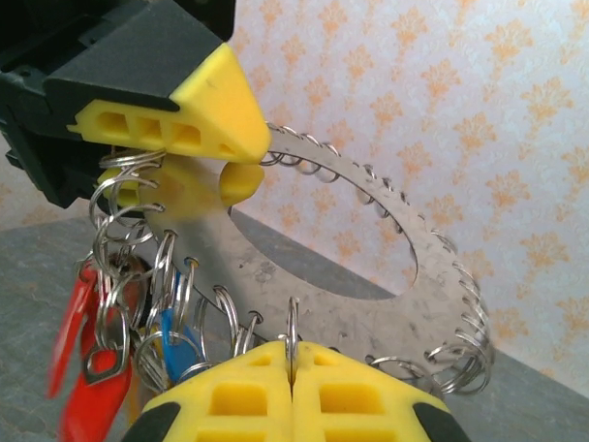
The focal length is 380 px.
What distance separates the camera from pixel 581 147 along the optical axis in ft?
1.535

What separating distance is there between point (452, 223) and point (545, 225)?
0.398 feet

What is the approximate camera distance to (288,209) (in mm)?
777

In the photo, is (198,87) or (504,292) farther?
(504,292)

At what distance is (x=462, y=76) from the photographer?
0.537 metres

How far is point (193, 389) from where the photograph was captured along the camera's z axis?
6.8 cm

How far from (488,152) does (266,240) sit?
0.410 metres

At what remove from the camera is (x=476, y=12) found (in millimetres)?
511

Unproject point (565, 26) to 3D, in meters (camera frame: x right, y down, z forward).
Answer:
(0.331, -0.237, 0.457)

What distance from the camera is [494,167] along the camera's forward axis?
531 mm

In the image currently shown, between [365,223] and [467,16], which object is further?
[365,223]

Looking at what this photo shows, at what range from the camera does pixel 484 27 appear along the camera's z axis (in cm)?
50.8

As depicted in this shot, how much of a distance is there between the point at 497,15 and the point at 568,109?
0.508ft

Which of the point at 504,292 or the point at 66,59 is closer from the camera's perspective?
the point at 66,59

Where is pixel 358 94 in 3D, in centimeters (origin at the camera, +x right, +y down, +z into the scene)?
(10.9, -21.4, 64.0)

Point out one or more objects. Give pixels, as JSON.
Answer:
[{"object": "keyring", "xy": [369, 281]}]

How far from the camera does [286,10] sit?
700 mm

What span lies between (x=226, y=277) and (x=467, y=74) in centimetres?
54.7
